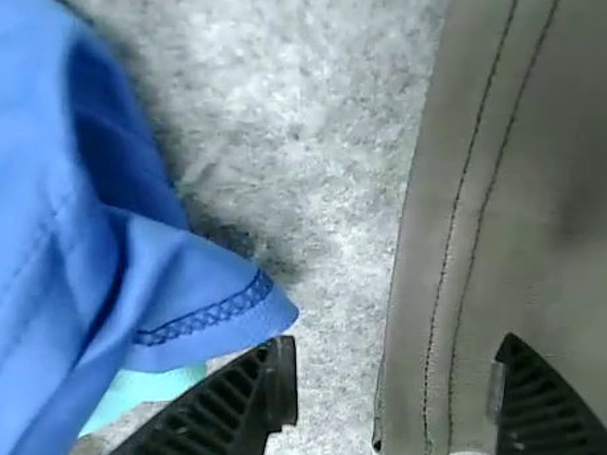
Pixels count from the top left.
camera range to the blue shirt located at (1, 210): 107 millimeters
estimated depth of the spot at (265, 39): 132 millimeters
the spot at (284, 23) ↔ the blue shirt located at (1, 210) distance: 67 millimeters
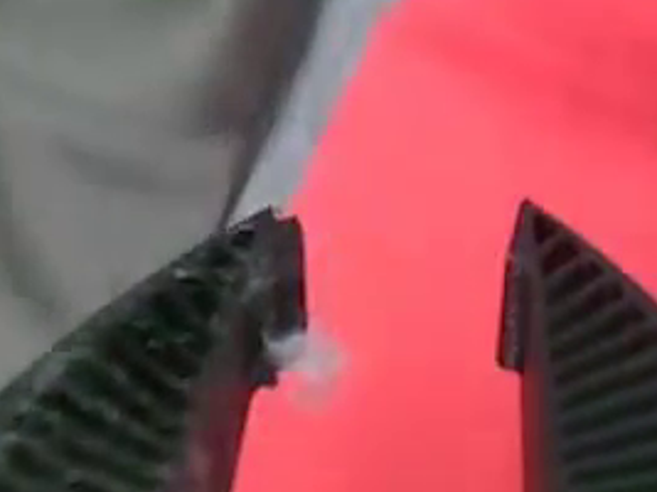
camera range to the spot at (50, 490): 95 millimeters
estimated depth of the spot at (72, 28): 224 millimeters
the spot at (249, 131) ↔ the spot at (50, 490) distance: 151 millimeters
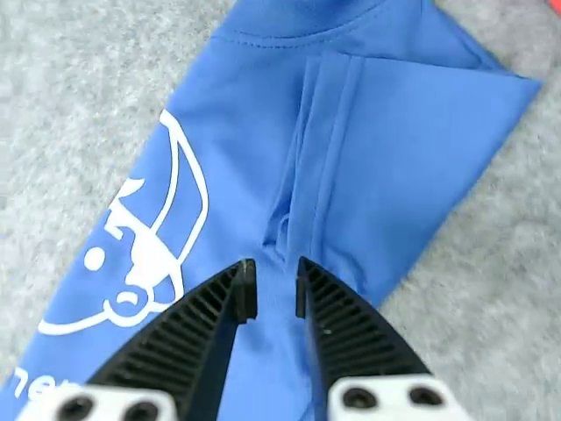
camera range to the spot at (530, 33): 195 millimeters
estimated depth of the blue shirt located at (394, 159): 191 millimeters
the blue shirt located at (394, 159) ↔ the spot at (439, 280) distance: 69 millimeters
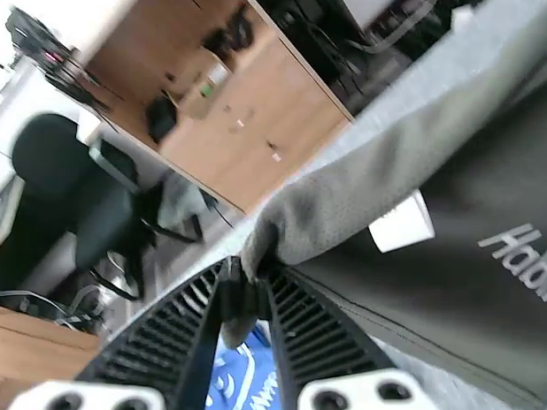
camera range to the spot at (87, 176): 1938 millimeters
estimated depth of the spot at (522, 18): 488 millimeters
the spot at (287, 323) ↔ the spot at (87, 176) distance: 2061 millimeters
